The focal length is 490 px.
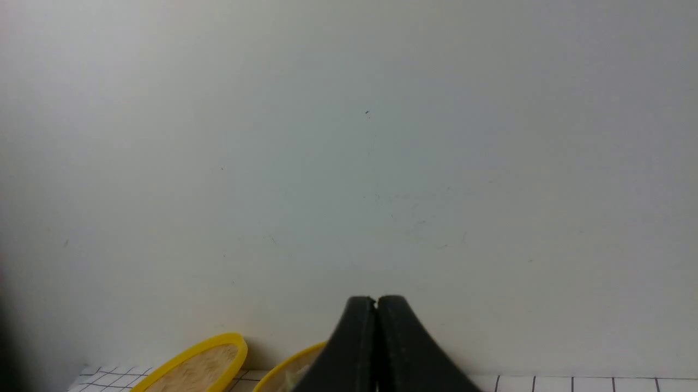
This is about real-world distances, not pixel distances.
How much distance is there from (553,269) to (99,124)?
617mm

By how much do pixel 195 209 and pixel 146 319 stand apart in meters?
0.230

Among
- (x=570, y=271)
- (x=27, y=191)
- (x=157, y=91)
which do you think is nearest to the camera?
(x=570, y=271)

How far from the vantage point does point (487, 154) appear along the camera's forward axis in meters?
0.540

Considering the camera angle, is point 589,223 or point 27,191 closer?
point 589,223

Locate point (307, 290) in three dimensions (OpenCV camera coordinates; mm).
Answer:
(-71, 116, 667)

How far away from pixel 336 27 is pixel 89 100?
0.372 m

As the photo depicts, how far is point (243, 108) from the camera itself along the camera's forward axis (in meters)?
0.610

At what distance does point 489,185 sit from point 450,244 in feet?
0.281

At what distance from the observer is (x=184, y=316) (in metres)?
0.755

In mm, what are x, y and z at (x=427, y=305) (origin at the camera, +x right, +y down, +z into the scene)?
(85, 126, 619)

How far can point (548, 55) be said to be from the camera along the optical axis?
1.616ft

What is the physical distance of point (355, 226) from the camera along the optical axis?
61.4 centimetres

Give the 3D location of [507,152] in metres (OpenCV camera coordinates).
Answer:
(0.159, -0.056, 0.534)

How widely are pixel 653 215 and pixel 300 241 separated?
40.3 centimetres

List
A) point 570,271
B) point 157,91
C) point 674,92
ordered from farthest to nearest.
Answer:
point 157,91
point 570,271
point 674,92

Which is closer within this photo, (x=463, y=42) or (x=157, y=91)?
(x=463, y=42)

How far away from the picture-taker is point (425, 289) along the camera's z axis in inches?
24.16

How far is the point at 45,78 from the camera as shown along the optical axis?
68.8cm

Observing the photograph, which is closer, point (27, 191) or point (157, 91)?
point (157, 91)

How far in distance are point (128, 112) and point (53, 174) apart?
0.600 feet

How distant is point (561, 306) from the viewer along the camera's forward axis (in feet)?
1.866

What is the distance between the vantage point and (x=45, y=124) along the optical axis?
0.714 meters
